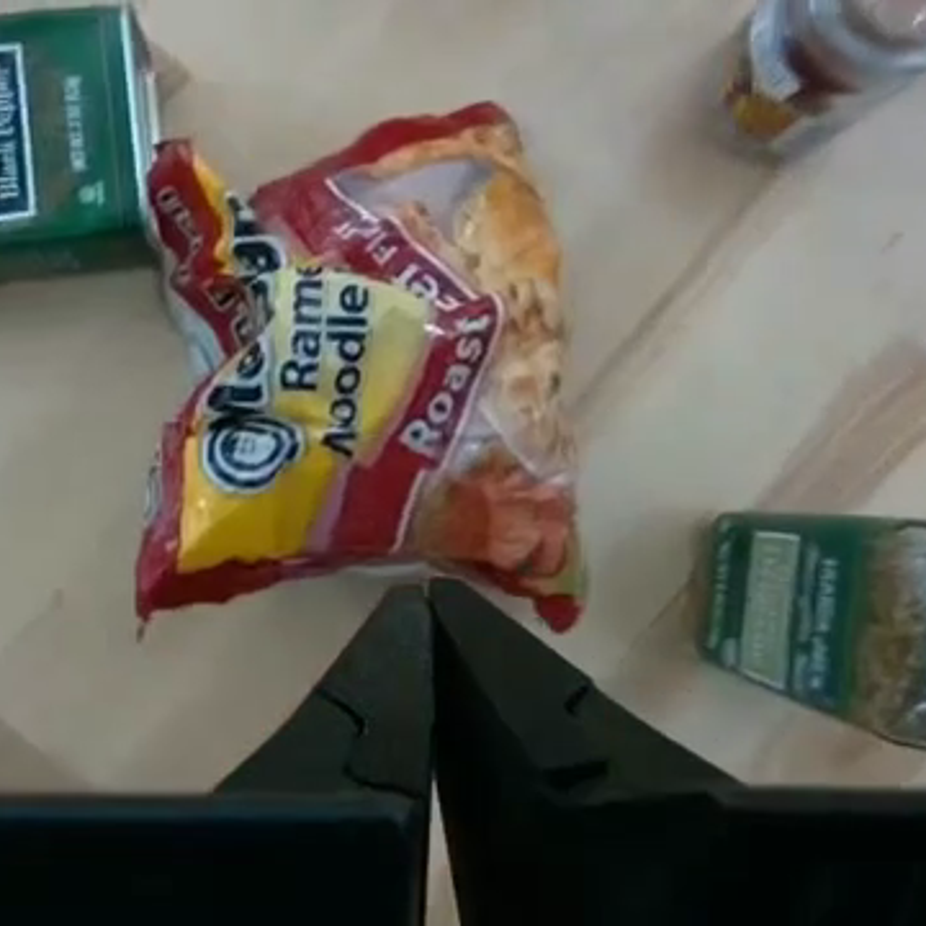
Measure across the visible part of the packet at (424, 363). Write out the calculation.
True size ≈ 9.7 cm
Edges: (190, 356), (558, 367)
Apparent size = √((558 - 190)² + (367 - 356)²) = 368 px
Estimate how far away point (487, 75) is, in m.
0.235
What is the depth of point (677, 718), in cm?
23.3
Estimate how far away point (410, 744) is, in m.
0.066
